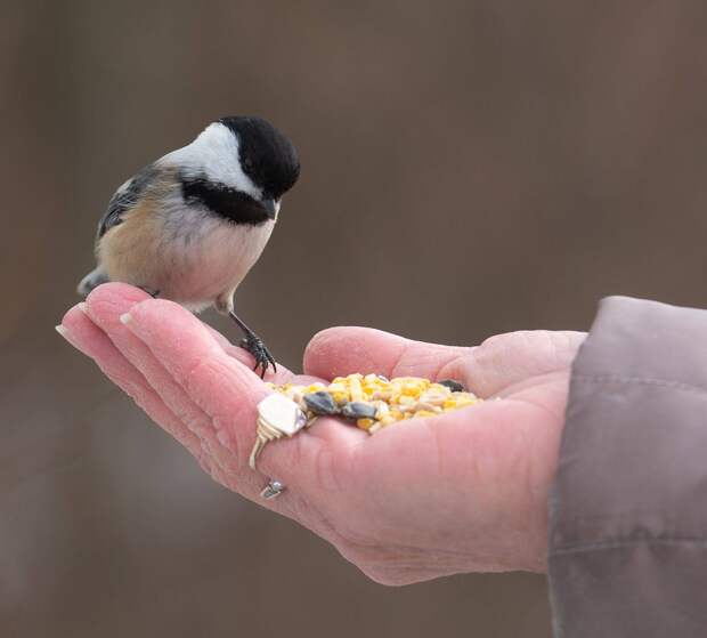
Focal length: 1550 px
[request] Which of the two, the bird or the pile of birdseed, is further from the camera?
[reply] bird
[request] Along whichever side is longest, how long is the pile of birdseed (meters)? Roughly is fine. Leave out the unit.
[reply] 0.05
